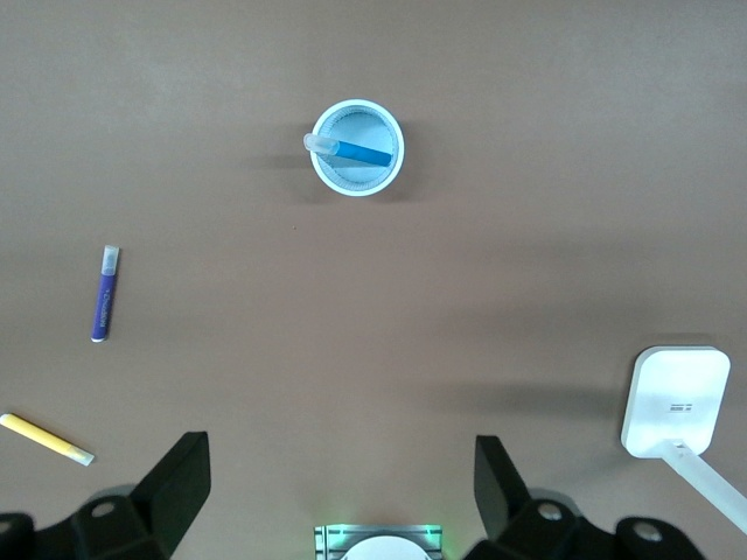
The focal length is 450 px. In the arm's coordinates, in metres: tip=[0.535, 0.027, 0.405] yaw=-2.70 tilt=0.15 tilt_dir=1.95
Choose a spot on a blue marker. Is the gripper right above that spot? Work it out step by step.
Blue marker: at (356, 153)
Where the gripper would land: (366, 242)
Error right in the image ≈ -0.007 m
Error up in the image ≈ 0.105 m
Image right, in the arm's axes = (cos(yaw), sin(yaw)) = (cos(-2.70), sin(-2.70)) = (-0.904, -0.427)
Image up, in the arm's axes = (-sin(yaw), cos(yaw)) = (0.427, -0.904)
Move = error right · image right + error up · image up = -0.007 · (-0.904, -0.427) + 0.105 · (0.427, -0.904) = (0.051, -0.092) m
New position = tip + move = (0.535, 0.027) + (0.051, -0.092) = (0.586, -0.065) m
Length of the move = √(0.051² + (-0.092)²) = 0.105 m
Lined up (within 0.02 m)? 0.105 ≥ 0.02, so no
